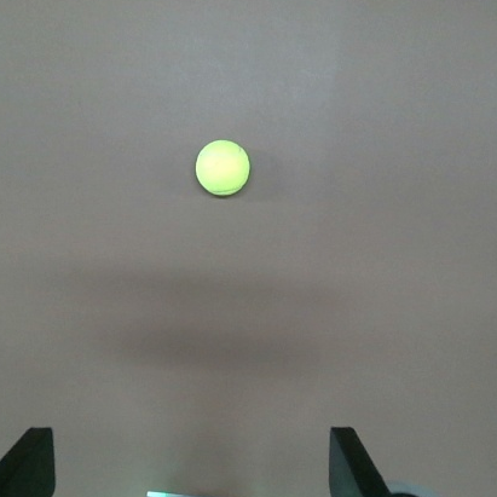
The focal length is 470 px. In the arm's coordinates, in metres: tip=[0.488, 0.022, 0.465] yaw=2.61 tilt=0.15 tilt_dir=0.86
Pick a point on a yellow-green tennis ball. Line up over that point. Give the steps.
Yellow-green tennis ball: pixel (223, 167)
Going straight down, the gripper lands at: (223, 221)
Offset right in the picture ≈ 0.002 m
Offset up in the picture ≈ 0.072 m
Picture right, in the arm's axes = (cos(yaw), sin(yaw)) = (cos(2.61), sin(2.61)) = (-0.862, 0.507)
Picture up, in the arm's axes = (-sin(yaw), cos(yaw)) = (-0.507, -0.862)
Move = offset right * picture right + offset up * picture up = 0.002 * (-0.862, 0.507) + 0.072 * (-0.507, -0.862) = (-0.038, -0.061) m
New position = tip + move = (0.488, 0.022) + (-0.038, -0.061) = (0.450, -0.039) m
Length of the move = sqrt((-0.038)^2 + (-0.061)^2) = 0.072 m
Lined up before the move (within 0.02 m)? 0.072 >= 0.02, so no
